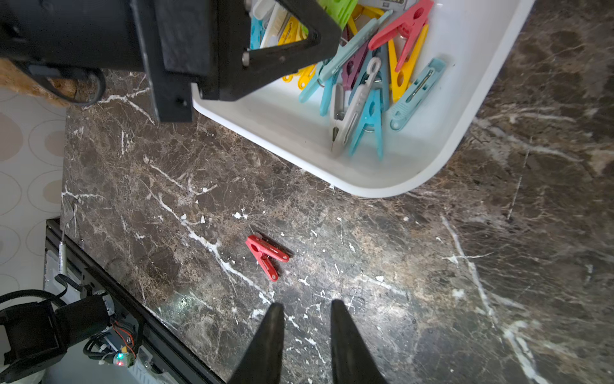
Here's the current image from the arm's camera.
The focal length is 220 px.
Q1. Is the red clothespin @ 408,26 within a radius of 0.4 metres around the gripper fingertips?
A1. Yes

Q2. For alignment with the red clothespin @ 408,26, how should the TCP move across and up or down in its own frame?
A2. Right: 0.077 metres and up: 0.120 metres

